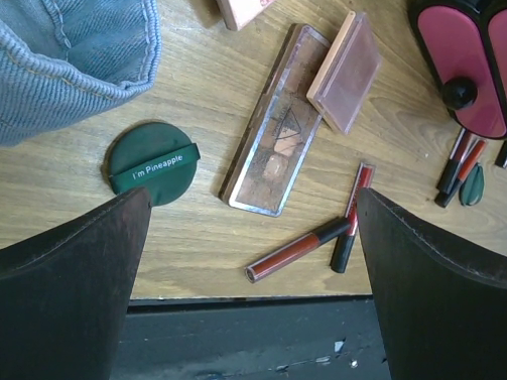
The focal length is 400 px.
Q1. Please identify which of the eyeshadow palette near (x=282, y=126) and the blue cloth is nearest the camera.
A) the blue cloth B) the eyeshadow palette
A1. A)

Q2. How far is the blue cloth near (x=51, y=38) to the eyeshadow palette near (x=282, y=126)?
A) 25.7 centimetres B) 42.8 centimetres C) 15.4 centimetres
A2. C)

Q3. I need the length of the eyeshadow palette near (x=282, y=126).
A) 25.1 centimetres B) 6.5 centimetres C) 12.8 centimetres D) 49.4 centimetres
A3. C)

